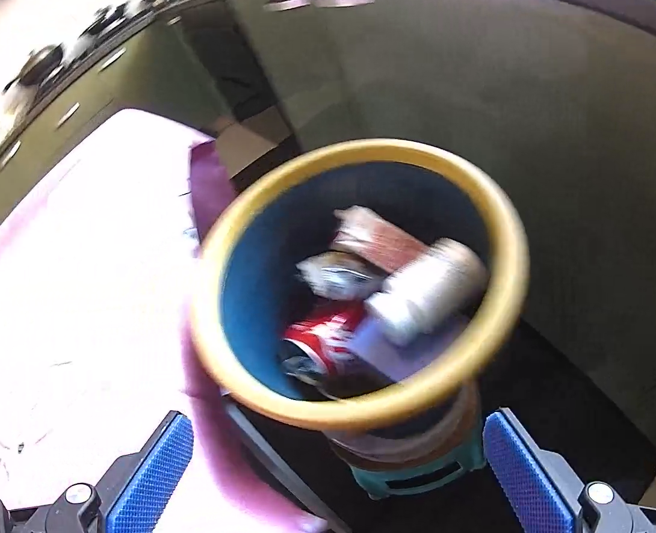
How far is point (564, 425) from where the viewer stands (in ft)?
1.918

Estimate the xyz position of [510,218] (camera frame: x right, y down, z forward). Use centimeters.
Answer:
(11.8, -3.4, 22.1)

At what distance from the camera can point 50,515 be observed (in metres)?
0.046

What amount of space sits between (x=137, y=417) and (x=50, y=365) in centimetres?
10.4

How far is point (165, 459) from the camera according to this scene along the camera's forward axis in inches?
3.12

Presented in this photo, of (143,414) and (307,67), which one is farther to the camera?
(307,67)

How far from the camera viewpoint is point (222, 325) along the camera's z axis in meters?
0.271

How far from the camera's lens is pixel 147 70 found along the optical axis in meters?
1.436

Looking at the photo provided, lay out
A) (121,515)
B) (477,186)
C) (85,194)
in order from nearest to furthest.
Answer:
(121,515) → (477,186) → (85,194)

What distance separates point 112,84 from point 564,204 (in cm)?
180.8

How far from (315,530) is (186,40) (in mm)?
1704

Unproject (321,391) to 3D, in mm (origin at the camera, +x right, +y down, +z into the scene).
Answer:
(-6, 116, 331)

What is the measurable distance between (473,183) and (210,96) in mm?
1792

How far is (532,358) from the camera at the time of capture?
0.686 metres

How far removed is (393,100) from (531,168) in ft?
0.895

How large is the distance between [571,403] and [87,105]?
6.811 feet

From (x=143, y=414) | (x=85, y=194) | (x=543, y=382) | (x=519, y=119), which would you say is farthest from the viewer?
(x=543, y=382)

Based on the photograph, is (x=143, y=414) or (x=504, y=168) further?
(x=504, y=168)

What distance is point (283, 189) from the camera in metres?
0.317

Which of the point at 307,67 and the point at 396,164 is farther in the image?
the point at 307,67

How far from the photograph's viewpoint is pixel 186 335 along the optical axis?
0.850 ft

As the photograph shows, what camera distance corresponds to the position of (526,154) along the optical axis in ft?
1.368

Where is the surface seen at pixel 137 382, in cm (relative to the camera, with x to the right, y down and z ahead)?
(-11.5, 6.6, 19.3)
